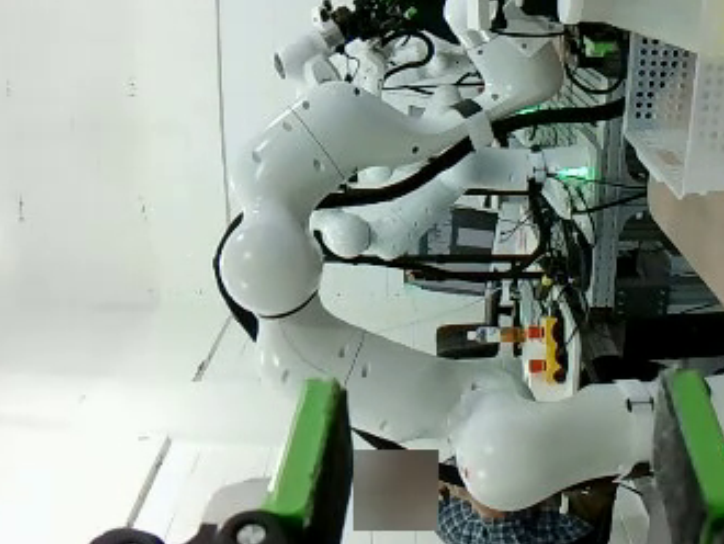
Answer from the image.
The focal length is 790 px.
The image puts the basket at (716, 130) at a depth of 62 centimeters.
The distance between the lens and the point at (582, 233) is 201 centimeters.
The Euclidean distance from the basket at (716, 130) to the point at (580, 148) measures 126 centimeters.
